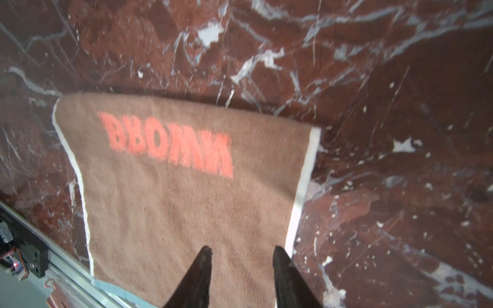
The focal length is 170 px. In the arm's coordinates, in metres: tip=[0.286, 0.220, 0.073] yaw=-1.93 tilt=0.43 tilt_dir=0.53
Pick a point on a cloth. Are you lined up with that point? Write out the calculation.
Cloth: pixel (192, 174)
Going straight down, the gripper lands at: (261, 204)
Error right in the picture ~ -0.067 m
Error up in the picture ~ 0.019 m
Picture right, in the arm's axes = (cos(yaw), sin(yaw)) = (cos(-1.93), sin(-1.93)) = (-0.352, -0.936)
Picture up, in the arm's axes = (-sin(yaw), cos(yaw)) = (0.936, -0.352)
Move = error right * picture right + error up * picture up = -0.067 * (-0.352, -0.936) + 0.019 * (0.936, -0.352) = (0.041, 0.056) m
Target = tip + move = (0.286, 0.220) + (0.041, 0.056) = (0.327, 0.276) m
Length of the move = sqrt(0.041**2 + 0.056**2) = 0.069 m
Lined up (within 0.02 m)? 0.069 >= 0.02, so no
